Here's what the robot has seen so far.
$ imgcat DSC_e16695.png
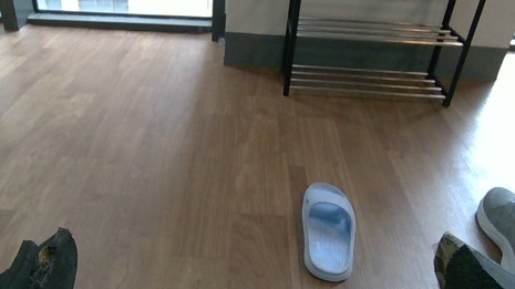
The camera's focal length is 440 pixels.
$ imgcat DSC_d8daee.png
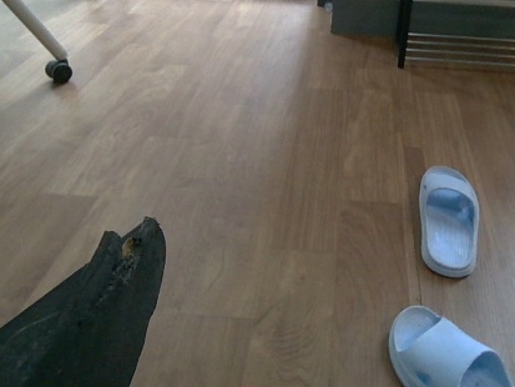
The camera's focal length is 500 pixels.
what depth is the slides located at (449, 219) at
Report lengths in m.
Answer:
0.804
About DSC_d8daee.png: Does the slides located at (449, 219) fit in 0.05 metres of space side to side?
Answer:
No.
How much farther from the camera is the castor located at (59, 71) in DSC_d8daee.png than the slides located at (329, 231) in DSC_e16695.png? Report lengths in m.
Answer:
0.416
